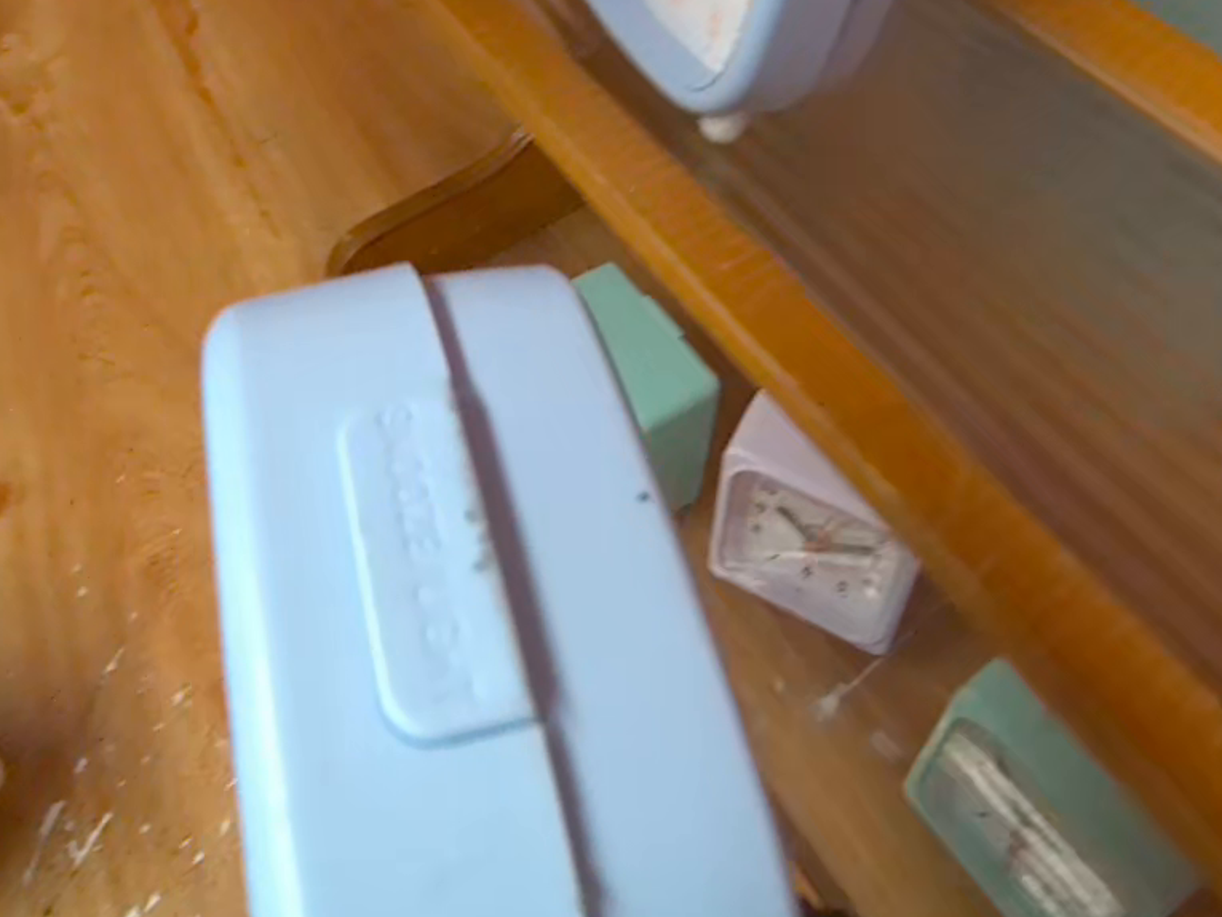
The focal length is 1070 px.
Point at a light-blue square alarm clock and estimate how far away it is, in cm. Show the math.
Location: (495, 759)
Edges: (239, 826), (742, 726)
Size in pixels = √((742 - 239)² + (826 - 726)²) = 513 px
True size ≈ 3.7 cm
Depth = focal length · true size / size in pixels = 1070 · 3.7 / 513 = 7.7 cm
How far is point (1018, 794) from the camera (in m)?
0.260
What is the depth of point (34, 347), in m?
0.457
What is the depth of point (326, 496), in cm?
8.8
